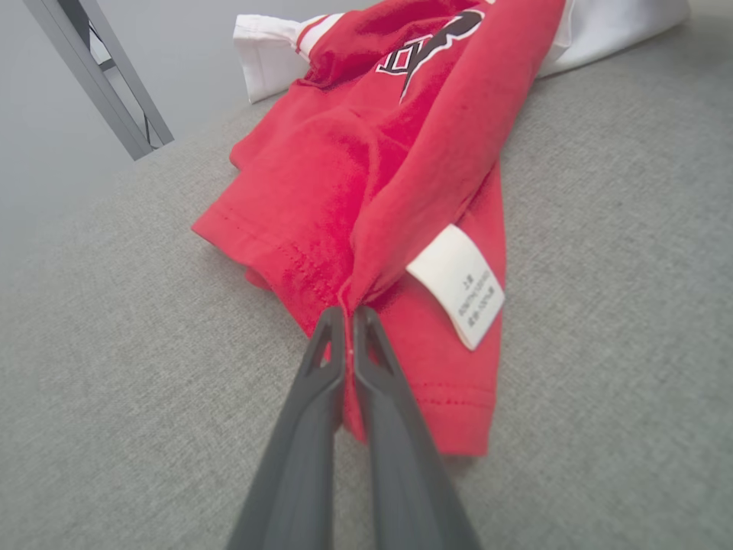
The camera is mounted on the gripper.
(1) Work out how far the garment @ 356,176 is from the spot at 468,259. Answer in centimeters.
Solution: Approximately 6.3 centimeters
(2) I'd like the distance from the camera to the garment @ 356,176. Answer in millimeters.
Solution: Approximately 153 millimeters
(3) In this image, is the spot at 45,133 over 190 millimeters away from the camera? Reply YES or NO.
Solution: YES
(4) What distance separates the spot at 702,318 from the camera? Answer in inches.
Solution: Approximately 4.9 inches
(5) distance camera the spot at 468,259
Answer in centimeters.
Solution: Approximately 11.3 centimeters
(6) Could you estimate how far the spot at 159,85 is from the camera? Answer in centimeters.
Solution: Approximately 51.4 centimeters
